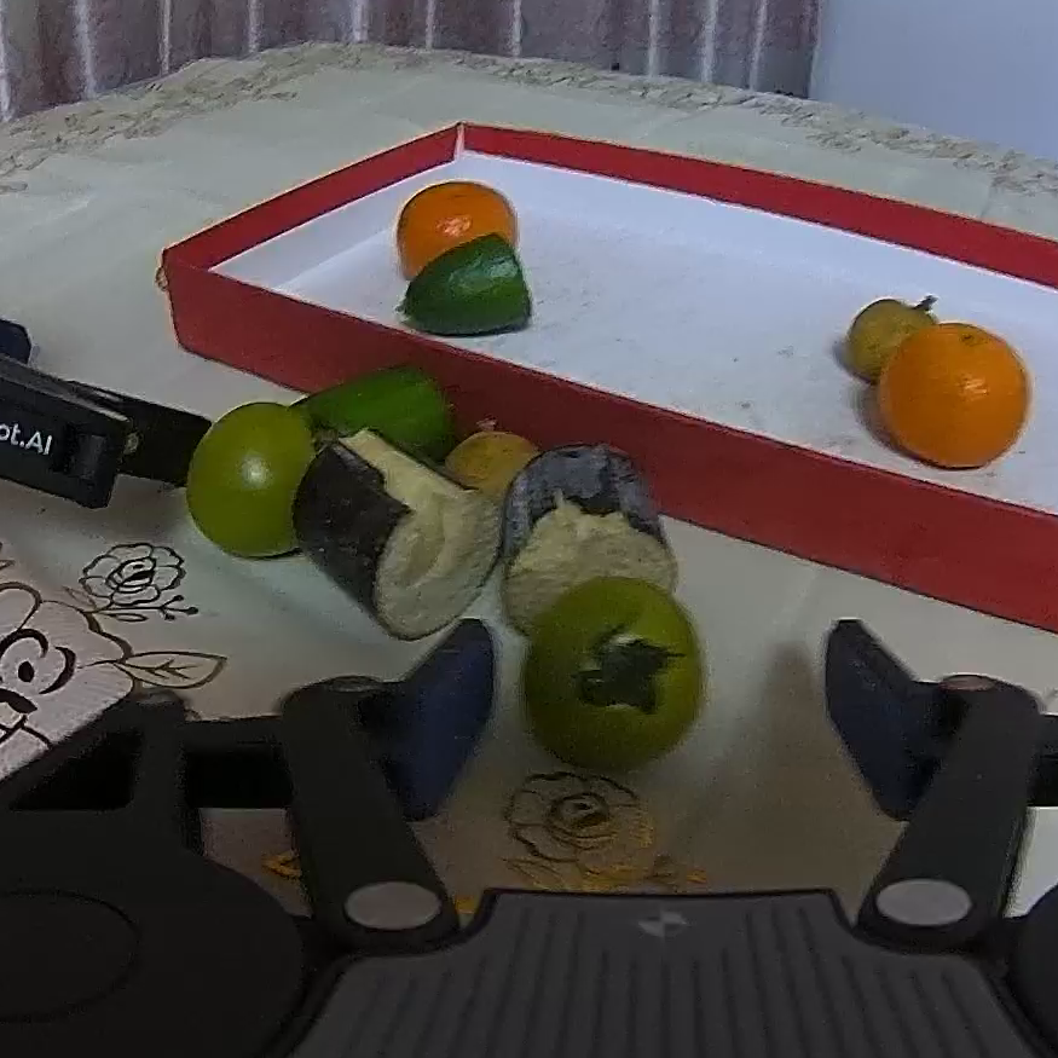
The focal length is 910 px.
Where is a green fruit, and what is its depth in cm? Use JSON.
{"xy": [610, 678], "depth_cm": 14.4}
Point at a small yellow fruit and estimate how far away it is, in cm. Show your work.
Location: (879, 324)
Opposite edges: (848, 364), (910, 305)
Span in pixels = sqrt((910 - 848)^2 + (364 - 305)^2) = 86 px
Real span ≈ 2.7 cm
Distance = focal length * real span / span in pixels = 910 * 2.7 / 86 = 28.6 cm
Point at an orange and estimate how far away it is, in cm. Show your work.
Location: (953, 395)
Opposite edges: (922, 459), (986, 331)
Span in pixels = sqrt((986 - 922)^2 + (459 - 331)^2) = 143 px
Real span ≈ 4.0 cm
Distance = focal length * real span / span in pixels = 910 * 4.0 / 143 = 25.5 cm
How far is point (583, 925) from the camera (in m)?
0.054
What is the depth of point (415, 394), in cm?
21.1
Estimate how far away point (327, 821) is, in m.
0.066
